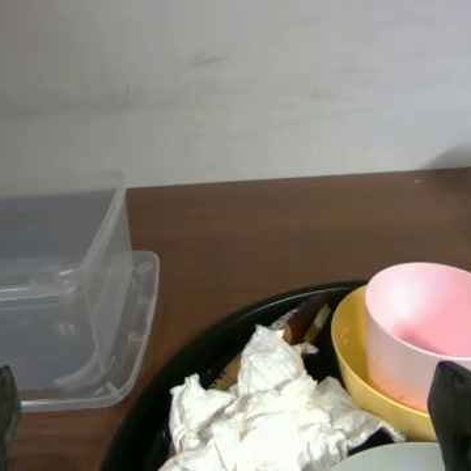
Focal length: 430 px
- Work out how far the gripper fingertips are from the black tray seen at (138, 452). Answer in cm. A rough figure will do.
- Looks like 19 centimetres.
